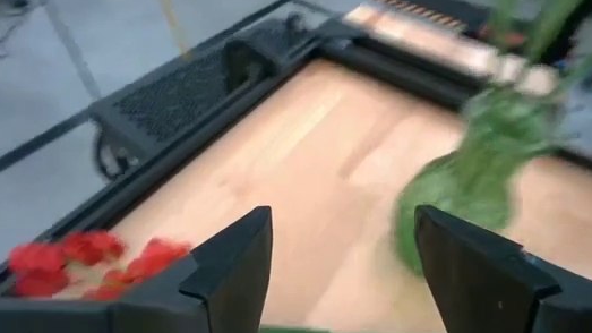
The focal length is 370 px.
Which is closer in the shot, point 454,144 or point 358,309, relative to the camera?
point 358,309

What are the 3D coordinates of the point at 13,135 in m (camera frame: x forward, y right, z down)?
(1.540, -1.169, -0.129)

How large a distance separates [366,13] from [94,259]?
0.484 m

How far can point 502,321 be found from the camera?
64mm

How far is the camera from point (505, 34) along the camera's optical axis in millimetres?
153

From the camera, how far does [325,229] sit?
288 mm

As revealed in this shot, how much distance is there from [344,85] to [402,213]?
21.3 cm

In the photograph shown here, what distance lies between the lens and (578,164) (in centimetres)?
35.6

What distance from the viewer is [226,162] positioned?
32.8cm

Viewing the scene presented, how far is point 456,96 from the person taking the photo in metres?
0.396

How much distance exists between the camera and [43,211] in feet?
4.314

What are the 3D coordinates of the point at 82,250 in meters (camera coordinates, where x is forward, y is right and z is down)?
(0.232, -0.133, 0.053)

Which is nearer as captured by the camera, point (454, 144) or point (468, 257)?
point (468, 257)

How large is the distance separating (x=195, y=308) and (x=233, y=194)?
0.250 m

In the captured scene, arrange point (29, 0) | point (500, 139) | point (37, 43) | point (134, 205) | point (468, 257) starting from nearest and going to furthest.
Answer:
point (468, 257) < point (500, 139) < point (134, 205) < point (37, 43) < point (29, 0)

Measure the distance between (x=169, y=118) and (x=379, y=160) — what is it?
21.93 inches

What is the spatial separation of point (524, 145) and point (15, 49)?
2.437 m

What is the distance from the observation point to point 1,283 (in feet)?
0.732

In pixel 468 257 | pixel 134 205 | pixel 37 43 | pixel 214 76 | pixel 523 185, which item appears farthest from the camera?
pixel 37 43

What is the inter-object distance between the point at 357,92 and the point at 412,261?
0.216 meters

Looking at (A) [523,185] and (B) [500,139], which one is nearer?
(B) [500,139]

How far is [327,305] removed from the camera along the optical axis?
0.248 metres

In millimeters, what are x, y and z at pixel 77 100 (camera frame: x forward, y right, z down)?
(1716, -1009, -306)
